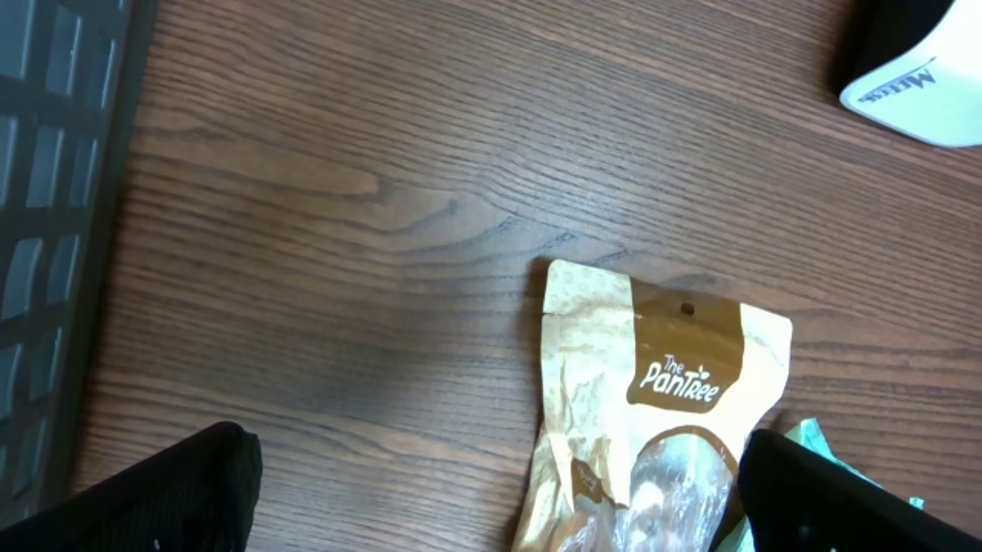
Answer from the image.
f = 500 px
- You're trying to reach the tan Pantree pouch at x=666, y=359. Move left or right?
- Should be right.
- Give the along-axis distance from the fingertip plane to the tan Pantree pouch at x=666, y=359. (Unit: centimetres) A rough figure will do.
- About 12 centimetres.
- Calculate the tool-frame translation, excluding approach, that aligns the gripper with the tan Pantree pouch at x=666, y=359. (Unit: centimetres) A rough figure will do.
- It's 8 centimetres right and 7 centimetres down.
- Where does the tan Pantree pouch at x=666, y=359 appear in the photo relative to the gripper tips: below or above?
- In the photo, the tan Pantree pouch at x=666, y=359 is above the gripper tips.
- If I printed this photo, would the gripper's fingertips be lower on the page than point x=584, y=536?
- No.
